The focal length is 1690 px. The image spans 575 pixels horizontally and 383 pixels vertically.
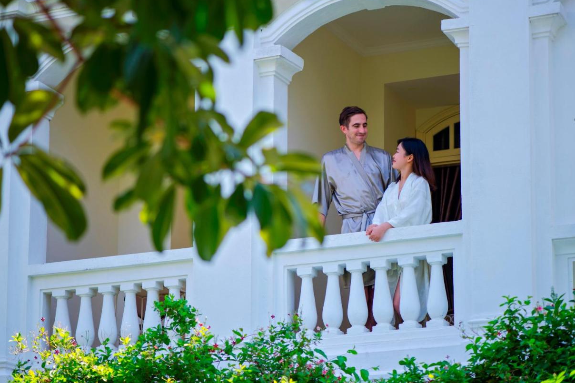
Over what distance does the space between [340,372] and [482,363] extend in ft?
5.30

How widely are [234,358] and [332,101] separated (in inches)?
241

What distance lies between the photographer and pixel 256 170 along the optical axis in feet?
14.8

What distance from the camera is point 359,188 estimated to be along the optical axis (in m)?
14.0

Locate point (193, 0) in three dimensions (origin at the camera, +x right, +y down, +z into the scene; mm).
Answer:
(-237, -481, 4256)

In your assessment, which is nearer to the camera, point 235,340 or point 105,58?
point 105,58

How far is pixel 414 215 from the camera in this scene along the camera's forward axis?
12.9 m

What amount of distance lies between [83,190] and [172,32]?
0.58 metres

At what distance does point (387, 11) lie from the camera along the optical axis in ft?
57.2

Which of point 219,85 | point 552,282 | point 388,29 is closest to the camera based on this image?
point 552,282

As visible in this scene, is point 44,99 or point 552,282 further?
point 552,282

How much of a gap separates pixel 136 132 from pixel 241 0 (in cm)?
54

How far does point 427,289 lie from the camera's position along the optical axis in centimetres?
1265

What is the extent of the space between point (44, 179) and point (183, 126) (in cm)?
39

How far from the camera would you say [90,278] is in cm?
1431

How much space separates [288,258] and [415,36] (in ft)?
18.8

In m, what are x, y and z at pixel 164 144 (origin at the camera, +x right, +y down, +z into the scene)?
(-0.30, -0.12, 4.17)

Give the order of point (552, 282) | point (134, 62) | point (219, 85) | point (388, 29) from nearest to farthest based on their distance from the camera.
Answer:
point (134, 62), point (552, 282), point (219, 85), point (388, 29)

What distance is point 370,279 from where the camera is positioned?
1354 centimetres

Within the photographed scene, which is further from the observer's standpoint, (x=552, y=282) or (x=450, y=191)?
(x=450, y=191)

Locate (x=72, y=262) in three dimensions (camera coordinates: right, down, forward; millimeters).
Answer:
(-1835, 608, 14403)

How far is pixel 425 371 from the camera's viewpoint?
10911mm

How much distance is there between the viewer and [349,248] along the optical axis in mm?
12853
